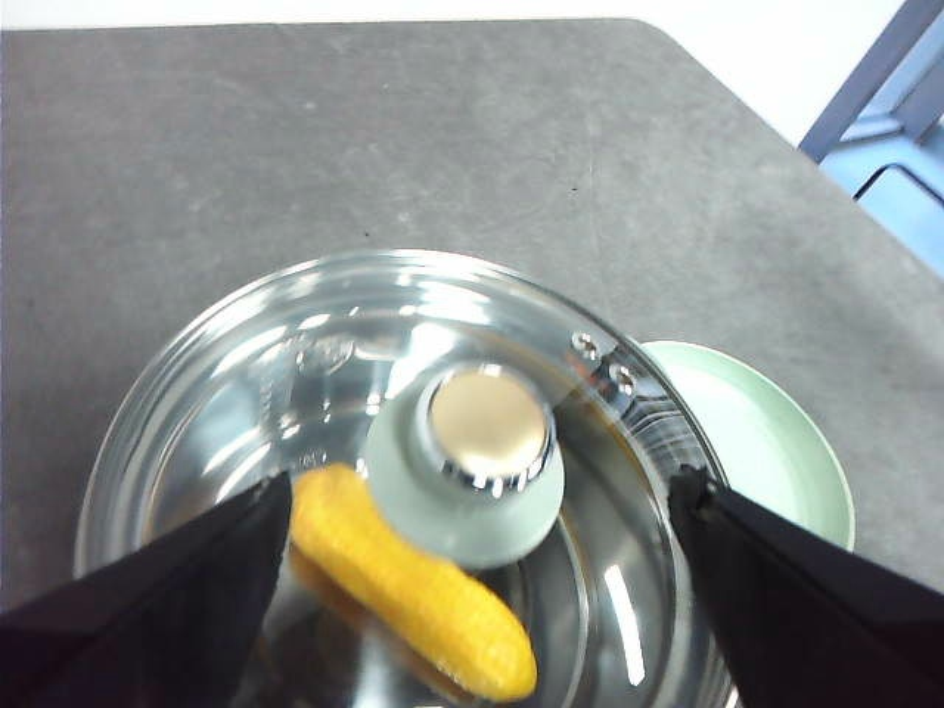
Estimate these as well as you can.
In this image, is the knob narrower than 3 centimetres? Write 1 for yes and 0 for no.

0

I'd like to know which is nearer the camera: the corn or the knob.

the knob

